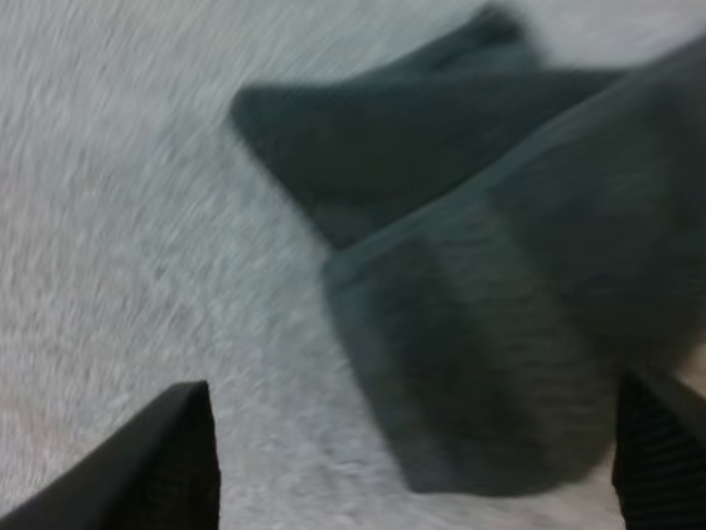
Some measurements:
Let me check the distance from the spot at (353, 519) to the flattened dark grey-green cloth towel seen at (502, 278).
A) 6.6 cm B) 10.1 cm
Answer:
B
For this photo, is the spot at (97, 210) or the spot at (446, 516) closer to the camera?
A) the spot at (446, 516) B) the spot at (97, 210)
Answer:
A
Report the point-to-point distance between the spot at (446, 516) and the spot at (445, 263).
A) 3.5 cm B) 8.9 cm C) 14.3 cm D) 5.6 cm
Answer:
B
